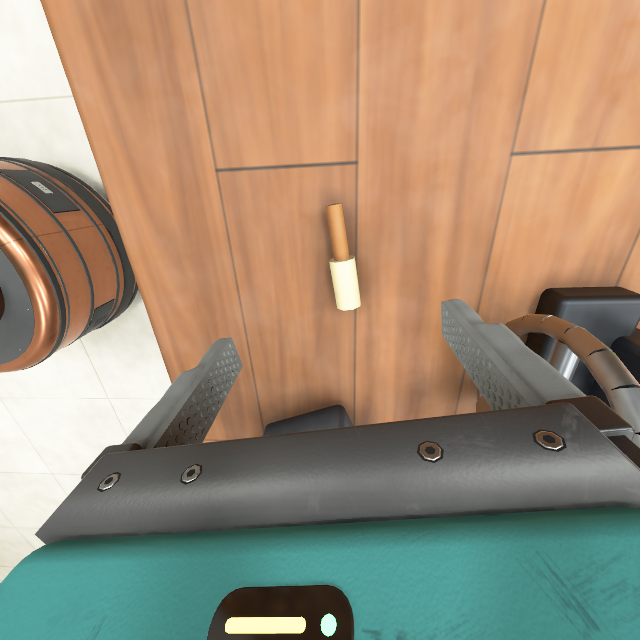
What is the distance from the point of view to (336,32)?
0.214 m

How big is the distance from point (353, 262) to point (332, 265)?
2.0cm

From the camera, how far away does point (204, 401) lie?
12.1cm

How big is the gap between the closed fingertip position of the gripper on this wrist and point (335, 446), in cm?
9.4

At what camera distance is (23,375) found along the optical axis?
1.435 m

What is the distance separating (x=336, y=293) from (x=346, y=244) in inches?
1.94

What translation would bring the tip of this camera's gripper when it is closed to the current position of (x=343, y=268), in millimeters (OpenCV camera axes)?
(15, -58, 116)

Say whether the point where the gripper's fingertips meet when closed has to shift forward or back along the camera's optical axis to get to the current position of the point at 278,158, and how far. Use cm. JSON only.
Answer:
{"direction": "forward", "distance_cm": 10.1}

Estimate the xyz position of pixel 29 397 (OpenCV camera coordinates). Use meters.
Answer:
(-1.543, 0.412, 1.501)

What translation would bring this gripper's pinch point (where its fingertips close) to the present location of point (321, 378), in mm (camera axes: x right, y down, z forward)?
(-6, 65, 205)

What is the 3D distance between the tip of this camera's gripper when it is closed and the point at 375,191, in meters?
0.172

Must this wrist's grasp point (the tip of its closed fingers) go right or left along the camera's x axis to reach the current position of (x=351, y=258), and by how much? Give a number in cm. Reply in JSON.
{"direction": "right", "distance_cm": 2.3}

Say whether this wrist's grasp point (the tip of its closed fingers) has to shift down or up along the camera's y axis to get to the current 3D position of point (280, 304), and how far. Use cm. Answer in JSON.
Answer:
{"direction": "up", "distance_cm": 2.6}

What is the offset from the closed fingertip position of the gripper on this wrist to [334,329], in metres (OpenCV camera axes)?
(0.009, 0.002, 0.173)

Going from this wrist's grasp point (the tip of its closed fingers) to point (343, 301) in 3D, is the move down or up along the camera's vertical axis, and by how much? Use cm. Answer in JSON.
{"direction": "up", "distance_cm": 2.7}

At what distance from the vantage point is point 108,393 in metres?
1.452

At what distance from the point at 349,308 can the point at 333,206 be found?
9.7 centimetres

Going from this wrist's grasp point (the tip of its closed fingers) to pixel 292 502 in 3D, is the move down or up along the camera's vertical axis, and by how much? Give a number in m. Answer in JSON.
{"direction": "down", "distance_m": 0.024}

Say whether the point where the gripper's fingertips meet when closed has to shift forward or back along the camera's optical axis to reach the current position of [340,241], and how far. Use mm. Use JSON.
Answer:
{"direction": "forward", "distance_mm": 109}

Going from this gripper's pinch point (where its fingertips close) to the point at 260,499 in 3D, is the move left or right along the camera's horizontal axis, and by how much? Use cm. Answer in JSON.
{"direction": "left", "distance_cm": 1.9}
